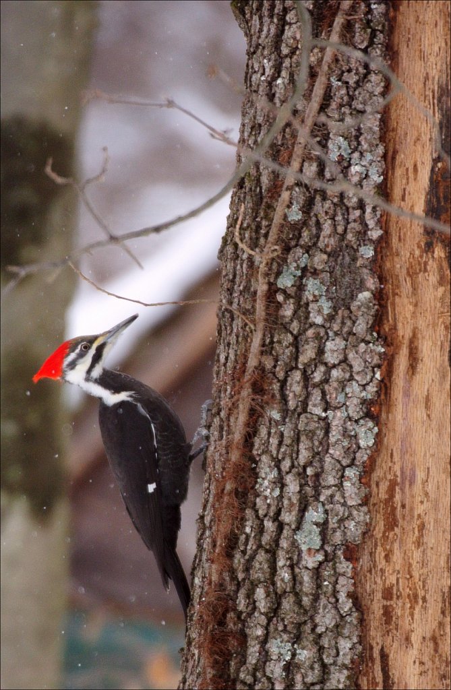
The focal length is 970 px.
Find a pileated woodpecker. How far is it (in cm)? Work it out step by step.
Position in the image: (135, 444)
Edge pixels: (87, 337), (185, 614)
Apparent span = √((185 − 87)² + (614 − 337)²) = 294 px
True span ≈ 39.4 cm
Depth = focal length × true span ÷ apparent span = 970 × 39.4 ÷ 294 = 130.0 cm
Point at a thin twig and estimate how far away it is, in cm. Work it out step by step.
Position in the image: (159, 304)
Edge pixels: (67, 265), (251, 321)
Apparent span = √((251 − 67)² + (321 − 265)²) = 192 px
True span ≈ 20.2 cm
Depth = focal length × true span ÷ apparent span = 970 × 20.2 ÷ 192 = 102.1 cm
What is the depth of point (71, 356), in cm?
131.5
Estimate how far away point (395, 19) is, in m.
0.944
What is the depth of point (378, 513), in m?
0.945
